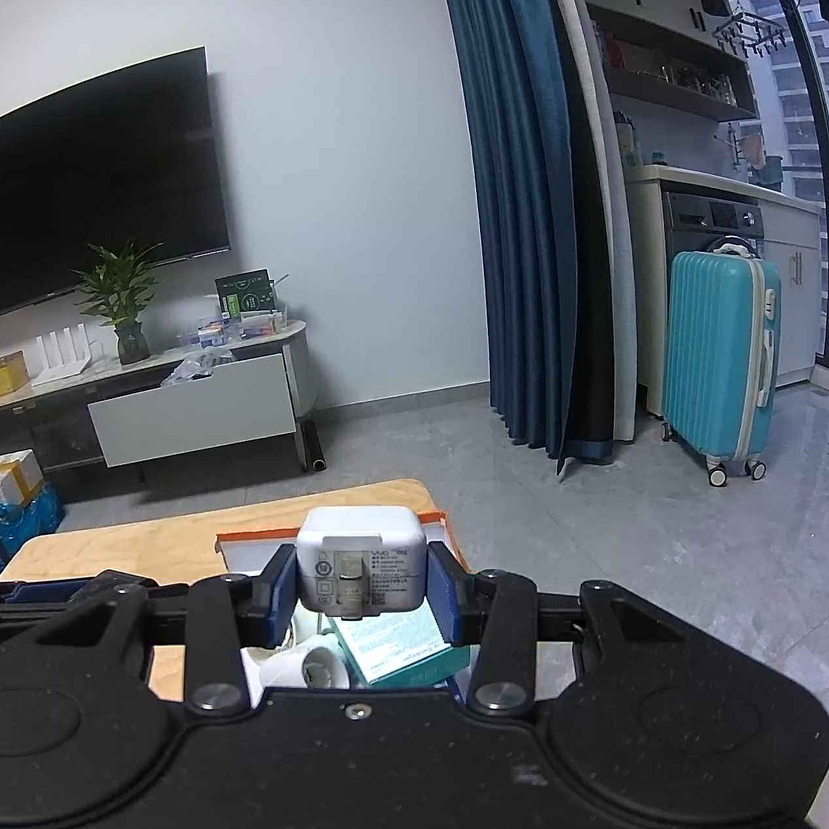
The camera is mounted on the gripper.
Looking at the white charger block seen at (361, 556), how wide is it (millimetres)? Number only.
33
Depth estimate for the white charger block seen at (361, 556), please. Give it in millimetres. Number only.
123
